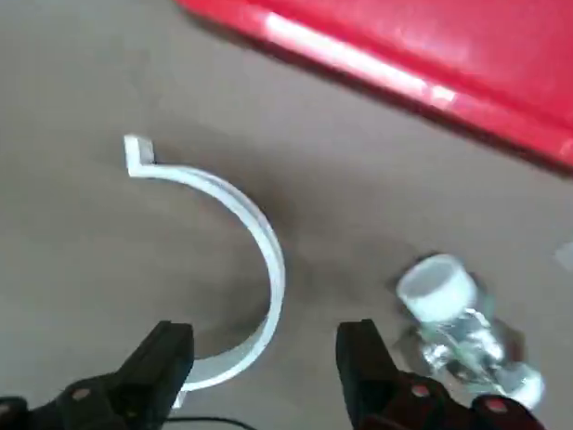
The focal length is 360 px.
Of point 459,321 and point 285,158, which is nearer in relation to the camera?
point 459,321

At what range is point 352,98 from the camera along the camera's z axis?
0.22 metres

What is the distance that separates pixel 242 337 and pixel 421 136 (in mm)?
190

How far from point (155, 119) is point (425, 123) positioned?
170mm

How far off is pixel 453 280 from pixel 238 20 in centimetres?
18.6

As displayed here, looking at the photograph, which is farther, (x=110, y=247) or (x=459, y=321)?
(x=110, y=247)

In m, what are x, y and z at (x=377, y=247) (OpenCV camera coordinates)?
(0.062, 0.022, 0.243)

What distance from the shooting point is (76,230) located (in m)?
0.26

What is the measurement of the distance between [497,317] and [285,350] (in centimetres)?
15.4

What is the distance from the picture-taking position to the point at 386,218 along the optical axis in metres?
0.24

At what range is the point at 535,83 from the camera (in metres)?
0.21

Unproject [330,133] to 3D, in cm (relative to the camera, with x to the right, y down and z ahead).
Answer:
(2.7, -5.1, 22.5)

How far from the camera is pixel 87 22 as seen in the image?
0.22 m

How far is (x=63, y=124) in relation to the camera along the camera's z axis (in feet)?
0.78

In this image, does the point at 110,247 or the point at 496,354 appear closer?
the point at 496,354

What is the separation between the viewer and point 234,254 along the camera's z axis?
25.3 centimetres

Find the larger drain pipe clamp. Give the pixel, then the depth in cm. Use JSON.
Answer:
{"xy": [275, 268], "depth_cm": 22.6}

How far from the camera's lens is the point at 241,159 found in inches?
9.22
